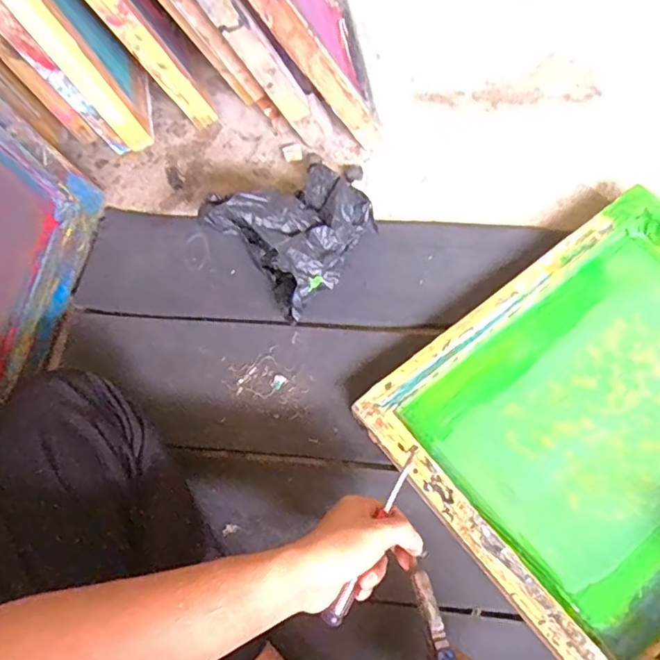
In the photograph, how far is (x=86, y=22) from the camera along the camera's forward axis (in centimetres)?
73.6

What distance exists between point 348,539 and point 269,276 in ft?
1.27

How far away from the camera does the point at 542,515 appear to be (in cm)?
62.2

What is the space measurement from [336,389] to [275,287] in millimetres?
162

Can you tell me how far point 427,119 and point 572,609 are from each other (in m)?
0.72

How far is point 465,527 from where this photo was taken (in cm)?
57.8

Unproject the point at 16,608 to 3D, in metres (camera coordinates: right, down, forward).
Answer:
(-0.206, 0.183, 0.361)

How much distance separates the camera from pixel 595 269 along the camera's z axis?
73.8 cm

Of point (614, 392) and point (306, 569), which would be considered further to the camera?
point (614, 392)

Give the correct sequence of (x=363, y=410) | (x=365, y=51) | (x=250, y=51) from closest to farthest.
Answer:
(x=363, y=410), (x=250, y=51), (x=365, y=51)

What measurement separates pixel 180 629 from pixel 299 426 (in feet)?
1.01

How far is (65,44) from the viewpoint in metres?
0.70

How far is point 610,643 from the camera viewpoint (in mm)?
551

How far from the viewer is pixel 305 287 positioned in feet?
2.15

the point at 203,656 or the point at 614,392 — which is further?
the point at 614,392

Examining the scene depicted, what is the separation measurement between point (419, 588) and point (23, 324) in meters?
0.58

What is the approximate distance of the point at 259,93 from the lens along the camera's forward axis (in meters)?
0.81

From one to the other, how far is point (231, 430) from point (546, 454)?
1.244ft

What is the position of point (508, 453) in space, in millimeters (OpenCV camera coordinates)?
(212, 147, 653)

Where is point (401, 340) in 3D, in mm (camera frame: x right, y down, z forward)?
(92, 14, 711)

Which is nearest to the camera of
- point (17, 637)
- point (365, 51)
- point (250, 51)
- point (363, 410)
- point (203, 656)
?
point (17, 637)

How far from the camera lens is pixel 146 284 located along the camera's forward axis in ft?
2.51
